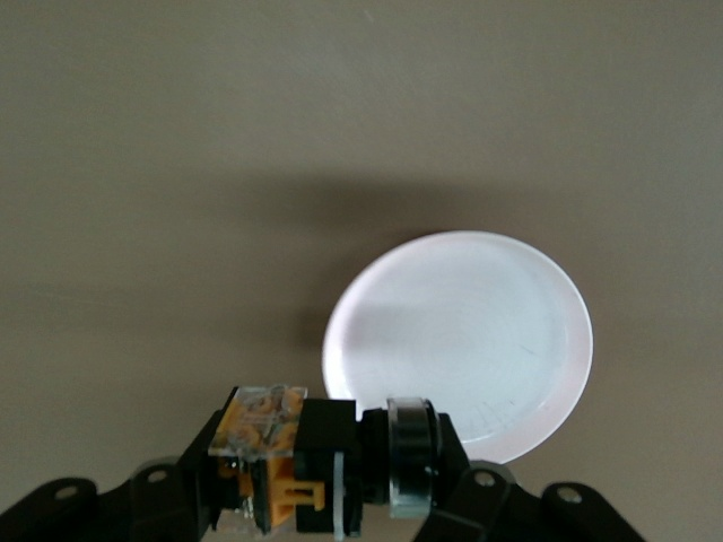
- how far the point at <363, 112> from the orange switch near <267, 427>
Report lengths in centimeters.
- ~20.5cm
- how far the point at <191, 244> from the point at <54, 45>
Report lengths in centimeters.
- ~14.0cm
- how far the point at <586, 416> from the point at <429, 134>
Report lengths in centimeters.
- ~24.3cm
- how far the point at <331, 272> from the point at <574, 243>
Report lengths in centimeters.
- ~16.6cm
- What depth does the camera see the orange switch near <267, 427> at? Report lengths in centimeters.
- ~12.6cm
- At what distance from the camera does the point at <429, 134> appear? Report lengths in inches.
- ~10.8in
